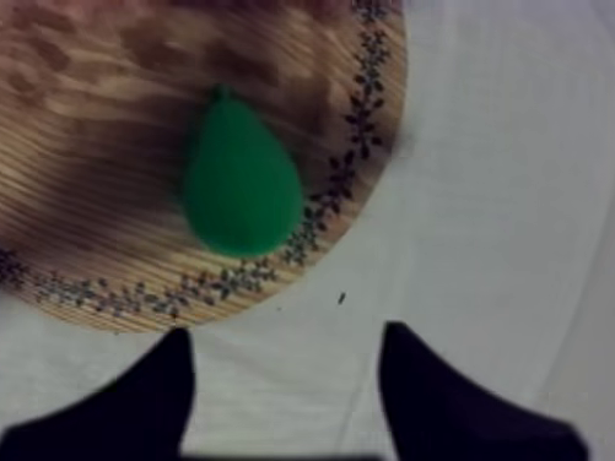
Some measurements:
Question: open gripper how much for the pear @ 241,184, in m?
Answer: 0.059 m.

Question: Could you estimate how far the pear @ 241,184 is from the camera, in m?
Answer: 0.216 m.

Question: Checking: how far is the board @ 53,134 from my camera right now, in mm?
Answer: 230 mm.

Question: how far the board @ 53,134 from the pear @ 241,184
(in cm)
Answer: 11.4 cm.

